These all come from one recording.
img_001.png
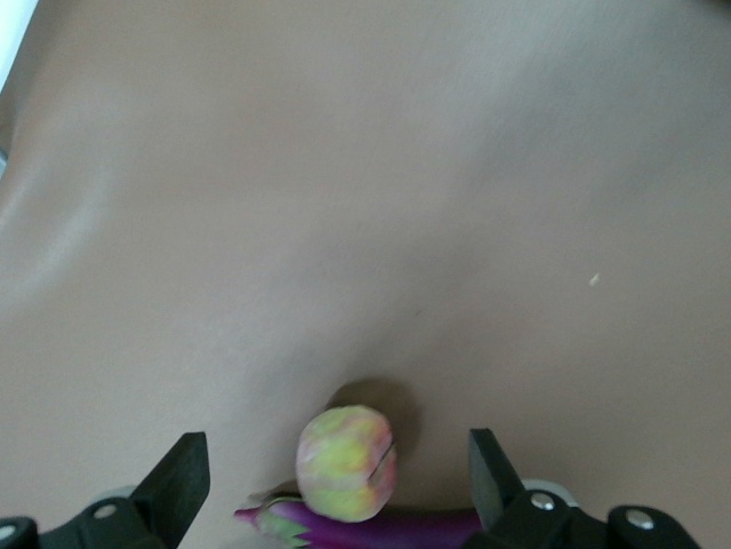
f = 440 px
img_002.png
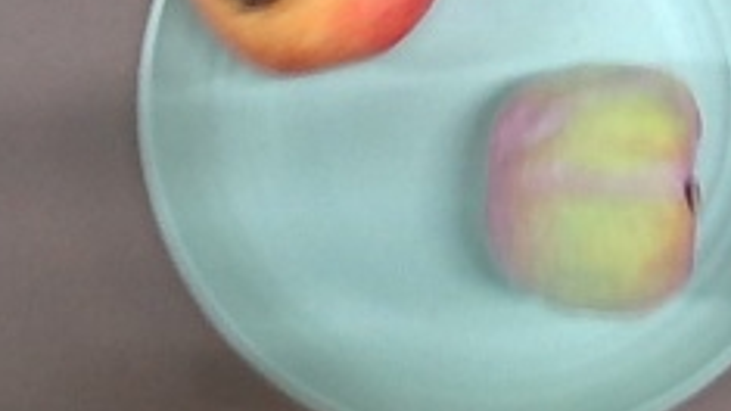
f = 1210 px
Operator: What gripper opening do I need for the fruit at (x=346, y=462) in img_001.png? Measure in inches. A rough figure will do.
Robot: roughly 3 inches
